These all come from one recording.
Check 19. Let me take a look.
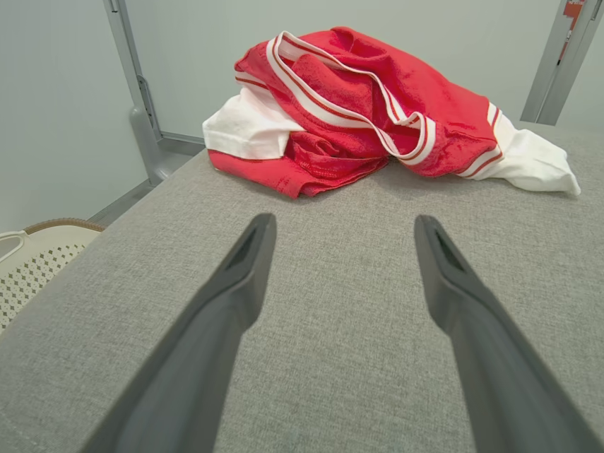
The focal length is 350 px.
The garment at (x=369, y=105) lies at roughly 29.3 centimetres from the camera.
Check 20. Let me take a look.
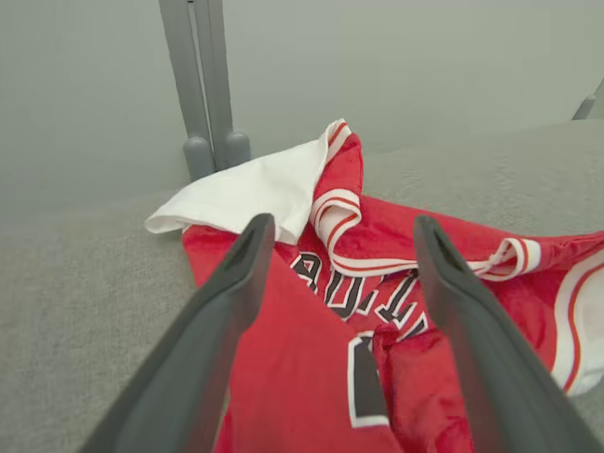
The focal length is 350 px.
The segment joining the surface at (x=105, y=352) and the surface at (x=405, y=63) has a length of 60.3 centimetres.
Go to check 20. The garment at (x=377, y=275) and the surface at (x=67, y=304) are 18.9 centimetres apart.
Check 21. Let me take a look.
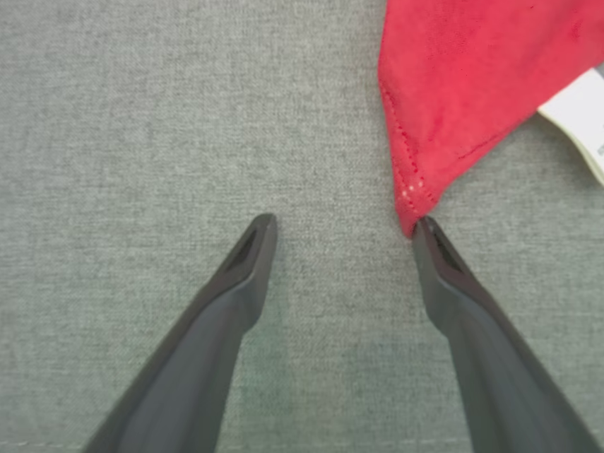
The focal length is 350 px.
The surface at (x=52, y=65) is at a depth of 12.5 centimetres.
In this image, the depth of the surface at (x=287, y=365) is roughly 10.3 centimetres.
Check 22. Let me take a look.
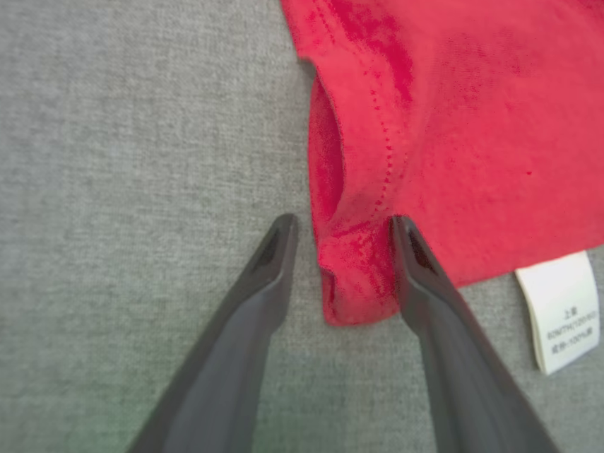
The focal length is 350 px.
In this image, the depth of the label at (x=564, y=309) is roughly 10.4 centimetres.
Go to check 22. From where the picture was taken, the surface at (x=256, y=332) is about 7.5 centimetres away.
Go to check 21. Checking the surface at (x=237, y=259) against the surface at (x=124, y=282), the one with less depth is the surface at (x=237, y=259).
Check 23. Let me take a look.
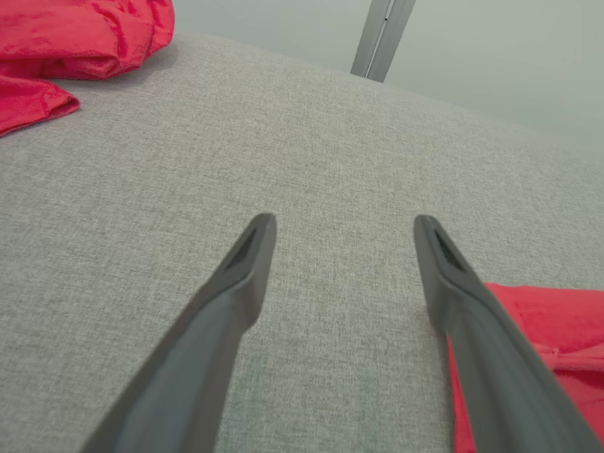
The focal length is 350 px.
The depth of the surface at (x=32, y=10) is 23.0 centimetres.
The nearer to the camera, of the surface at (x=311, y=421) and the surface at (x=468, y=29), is the surface at (x=311, y=421).
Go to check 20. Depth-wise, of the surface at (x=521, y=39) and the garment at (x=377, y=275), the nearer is the garment at (x=377, y=275).
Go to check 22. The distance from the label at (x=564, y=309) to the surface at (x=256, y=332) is 9.9 centimetres.
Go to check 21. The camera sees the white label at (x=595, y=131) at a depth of 8.8 centimetres.
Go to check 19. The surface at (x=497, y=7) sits 58.7 centimetres from the camera.
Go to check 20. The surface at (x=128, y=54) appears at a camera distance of 45.3 centimetres.
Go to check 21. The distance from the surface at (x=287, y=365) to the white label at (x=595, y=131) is 11.2 centimetres.
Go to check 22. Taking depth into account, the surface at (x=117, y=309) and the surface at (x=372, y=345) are 6.6 centimetres apart.
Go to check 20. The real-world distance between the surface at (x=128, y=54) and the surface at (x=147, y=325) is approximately 39.7 centimetres.
